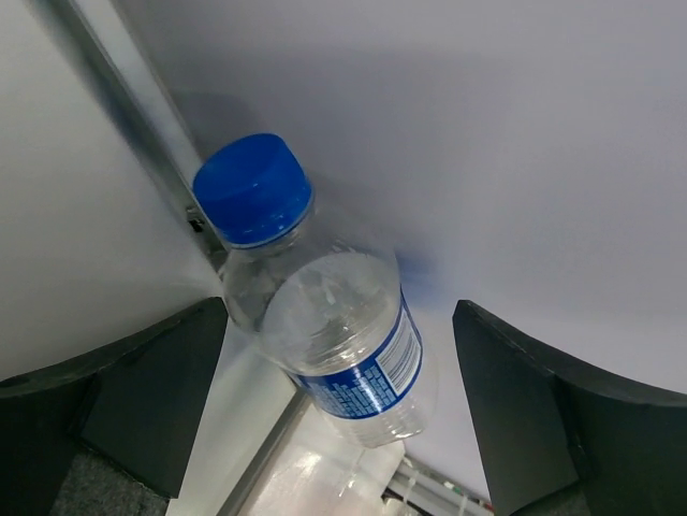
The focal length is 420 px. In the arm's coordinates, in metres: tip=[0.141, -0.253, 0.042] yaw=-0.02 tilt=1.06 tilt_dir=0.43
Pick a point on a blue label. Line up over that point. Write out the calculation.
Blue label: pixel (361, 391)
Where the gripper would land: (336, 309)
Offset right in the picture: about -0.001 m
Offset up in the picture: about -0.032 m
Picture right, in the arm's axes = (cos(yaw), sin(yaw)) = (cos(-0.02), sin(-0.02)) = (1.000, -0.020)
Picture up, in the arm's axes = (-sin(yaw), cos(yaw)) = (0.020, 1.000)
Move = offset right * picture right + offset up * picture up = -0.001 * (1.000, -0.020) + (-0.032) * (0.020, 1.000) = (-0.002, -0.032) m
Goal = tip + move = (0.141, -0.253) + (-0.002, -0.032) = (0.139, -0.285) m
Length of the move = sqrt((-0.002)^2 + (-0.032)^2) = 0.032 m
Lined up before the move (within 0.02 m)? 0.032 >= 0.02, so no
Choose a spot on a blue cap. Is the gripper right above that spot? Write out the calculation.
Blue cap: pixel (253, 190)
Where the gripper would land: (336, 309)
Offset right in the picture: about -0.024 m
Offset up in the picture: about 0.050 m
Picture right, in the arm's axes = (cos(yaw), sin(yaw)) = (cos(-0.02), sin(-0.02)) = (1.000, -0.020)
Picture up, in the arm's axes = (-sin(yaw), cos(yaw)) = (0.020, 1.000)
Move = offset right * picture right + offset up * picture up = -0.024 * (1.000, -0.020) + 0.050 * (0.020, 1.000) = (-0.023, 0.050) m
Goal = tip + move = (0.141, -0.253) + (-0.023, 0.050) = (0.118, -0.203) m
Length of the move = sqrt((-0.023)^2 + 0.050^2) = 0.055 m
Lined up (within 0.02 m)? 0.055 >= 0.02, so no
